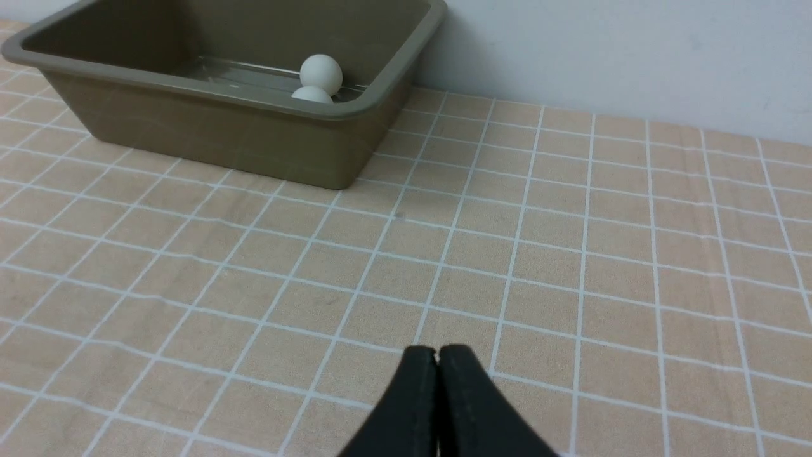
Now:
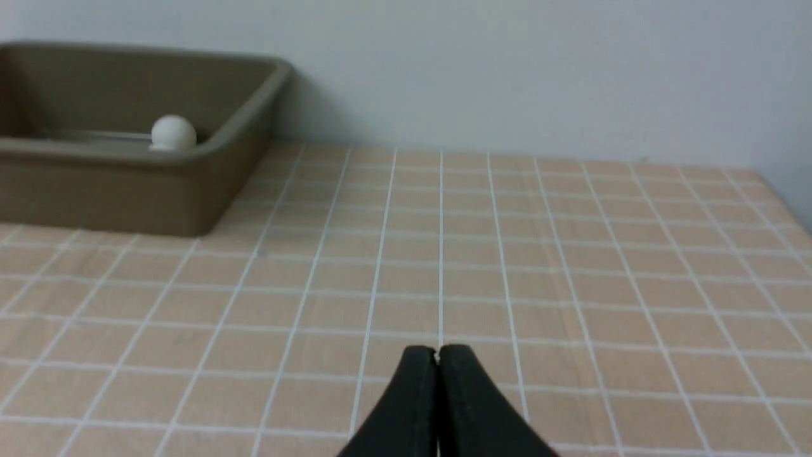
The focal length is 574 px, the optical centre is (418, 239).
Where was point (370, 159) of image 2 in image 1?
[515, 116]
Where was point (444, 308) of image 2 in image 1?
[584, 305]
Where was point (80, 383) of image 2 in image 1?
[229, 333]
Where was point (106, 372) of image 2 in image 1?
[253, 326]
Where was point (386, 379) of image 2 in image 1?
[517, 378]
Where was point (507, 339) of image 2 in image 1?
[653, 353]
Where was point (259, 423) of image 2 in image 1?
hidden
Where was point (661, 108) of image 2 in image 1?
out of view
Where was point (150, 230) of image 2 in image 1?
[295, 179]
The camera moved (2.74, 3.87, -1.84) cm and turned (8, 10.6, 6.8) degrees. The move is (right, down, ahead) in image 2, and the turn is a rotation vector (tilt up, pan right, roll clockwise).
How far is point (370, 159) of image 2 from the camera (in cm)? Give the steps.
Match in image 1: (515, 116)
Lens distortion: small
Without the rotation = (515, 116) rotated by (-8, -10.6, -6.8) degrees = (397, 195)
Parallax in y = 195 − 159 = 36 px
Pixels from centre = 195 − 239 = -44 px
Depth = (focal length × move down − pixels from centre × move ahead) / parallax = (574 × 3.87 − (-44) × (-1.84)) / 36 = (2221.38 − 80.96) / 36 = 2140.42 / 36 = 59.5 cm
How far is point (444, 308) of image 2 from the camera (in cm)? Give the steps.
Match in image 1: (584, 305)
Lens distortion: small
Without the rotation = (584, 305) rotated by (-8, -10.6, -6.8) degrees = (487, 370)
Parallax in y = 370 − 308 = 62 px
Pixels from centre = 370 − 239 = 131 px
Depth = (focal length × move down − pixels from centre × move ahead) / parallax = (574 × 3.87 − 131 × (-1.84)) / 62 = (2221.38 − (-241.04)) / 62 = 2462.42 / 62 = 39.7 cm
